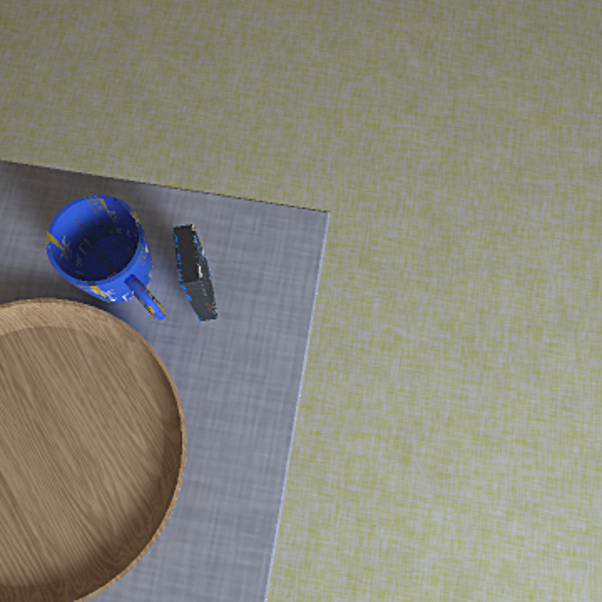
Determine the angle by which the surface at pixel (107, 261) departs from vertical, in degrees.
90
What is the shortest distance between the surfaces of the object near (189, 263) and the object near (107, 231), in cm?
2.2
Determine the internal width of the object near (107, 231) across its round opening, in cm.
6.8
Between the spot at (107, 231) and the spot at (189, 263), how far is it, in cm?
14.3
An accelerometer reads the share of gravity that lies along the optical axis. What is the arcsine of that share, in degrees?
75
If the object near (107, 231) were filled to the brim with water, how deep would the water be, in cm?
6.7
